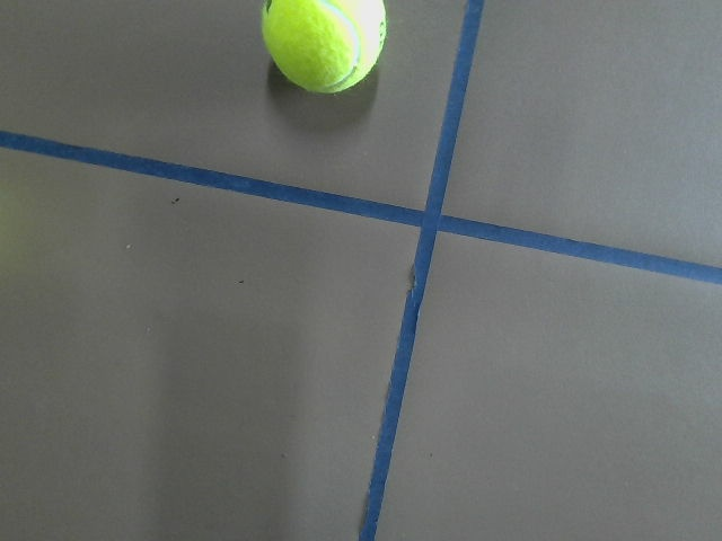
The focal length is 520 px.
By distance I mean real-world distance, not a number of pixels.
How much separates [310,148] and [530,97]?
14.0 centimetres

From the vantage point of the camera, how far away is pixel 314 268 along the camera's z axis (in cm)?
33.1

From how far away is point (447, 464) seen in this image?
0.34 meters

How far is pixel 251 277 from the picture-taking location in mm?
332

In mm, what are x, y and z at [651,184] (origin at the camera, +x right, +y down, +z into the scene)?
(182, -53, 325)

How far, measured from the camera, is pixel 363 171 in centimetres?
32.7

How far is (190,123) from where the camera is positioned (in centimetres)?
32.6

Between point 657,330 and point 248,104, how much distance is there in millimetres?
296

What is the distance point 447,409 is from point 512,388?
1.74 inches

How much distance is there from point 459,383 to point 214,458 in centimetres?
16.7

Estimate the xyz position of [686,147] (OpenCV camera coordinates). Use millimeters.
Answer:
(203, -76, 324)

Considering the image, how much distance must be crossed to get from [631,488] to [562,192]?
19.8 centimetres

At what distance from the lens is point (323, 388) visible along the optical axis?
0.34 meters

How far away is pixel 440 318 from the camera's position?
0.33 meters

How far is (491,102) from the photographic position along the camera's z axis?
323mm

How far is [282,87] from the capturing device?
32.4cm

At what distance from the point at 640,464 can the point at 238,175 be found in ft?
1.05

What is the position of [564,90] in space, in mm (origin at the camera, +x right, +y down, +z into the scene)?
(126, -110, 322)
